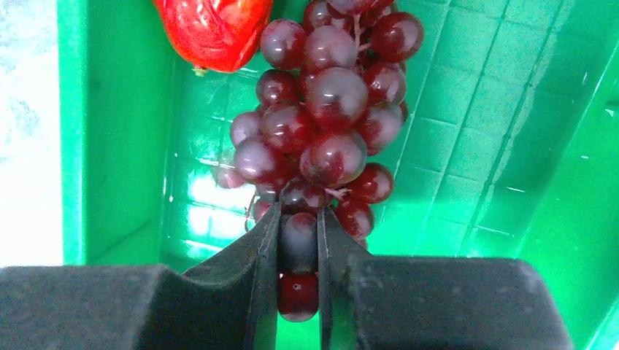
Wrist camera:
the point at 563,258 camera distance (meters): 0.159
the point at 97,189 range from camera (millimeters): 138
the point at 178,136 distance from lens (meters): 0.183
